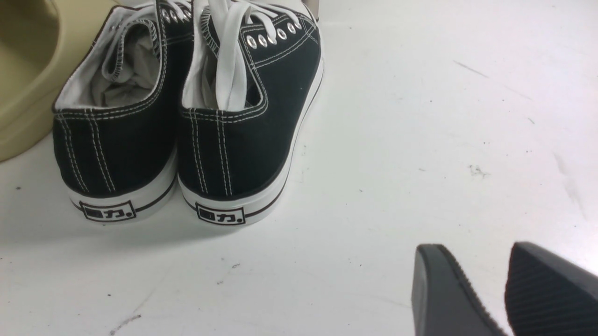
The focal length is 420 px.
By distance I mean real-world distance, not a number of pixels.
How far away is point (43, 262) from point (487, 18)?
51.1cm

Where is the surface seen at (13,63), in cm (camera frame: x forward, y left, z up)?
(38.1, 26.5, 10.1)

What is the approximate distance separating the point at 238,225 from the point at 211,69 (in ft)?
0.36

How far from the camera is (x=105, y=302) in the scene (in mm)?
263

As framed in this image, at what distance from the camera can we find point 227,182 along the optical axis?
273 millimetres

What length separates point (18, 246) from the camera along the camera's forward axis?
29.5 centimetres

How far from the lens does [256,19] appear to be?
0.978 ft

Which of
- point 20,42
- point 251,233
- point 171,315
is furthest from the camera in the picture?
point 20,42

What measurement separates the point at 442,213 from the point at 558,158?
0.373 feet

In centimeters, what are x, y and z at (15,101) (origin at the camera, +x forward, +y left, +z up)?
(32.6, 22.4, 5.7)

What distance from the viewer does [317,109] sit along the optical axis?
1.272ft

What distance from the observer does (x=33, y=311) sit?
25.9 centimetres

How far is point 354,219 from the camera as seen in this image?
11.75 inches

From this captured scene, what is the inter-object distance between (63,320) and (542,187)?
33.3 cm

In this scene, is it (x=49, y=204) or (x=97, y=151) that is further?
(x=49, y=204)

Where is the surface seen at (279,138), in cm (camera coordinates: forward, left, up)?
(28.9, 1.9, 2.6)

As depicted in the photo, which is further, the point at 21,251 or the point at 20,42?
the point at 20,42

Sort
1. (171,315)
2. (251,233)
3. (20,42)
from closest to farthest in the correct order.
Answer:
1. (171,315)
2. (251,233)
3. (20,42)

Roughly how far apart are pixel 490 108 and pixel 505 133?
0.112ft

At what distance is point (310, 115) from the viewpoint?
0.38 m

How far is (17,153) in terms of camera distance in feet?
1.16

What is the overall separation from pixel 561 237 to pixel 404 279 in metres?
0.11
